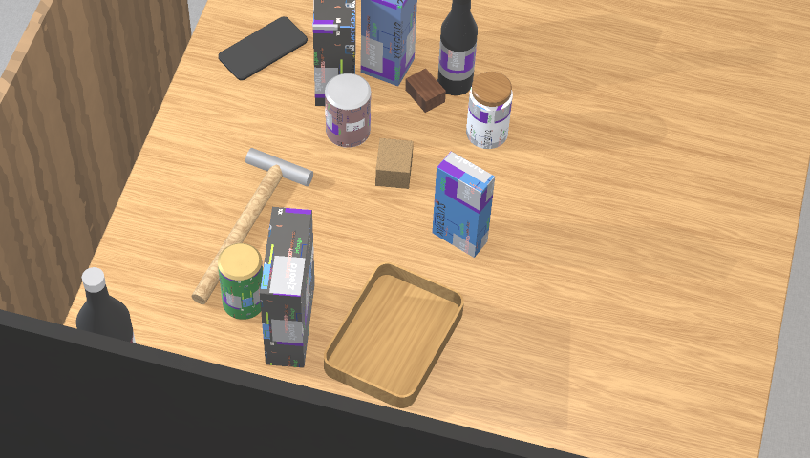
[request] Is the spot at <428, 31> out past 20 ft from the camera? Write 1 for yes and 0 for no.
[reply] 0
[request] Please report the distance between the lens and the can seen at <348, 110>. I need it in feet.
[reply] 9.1
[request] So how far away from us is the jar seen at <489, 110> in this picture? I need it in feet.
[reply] 9.1
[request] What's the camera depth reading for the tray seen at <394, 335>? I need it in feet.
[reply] 8.7
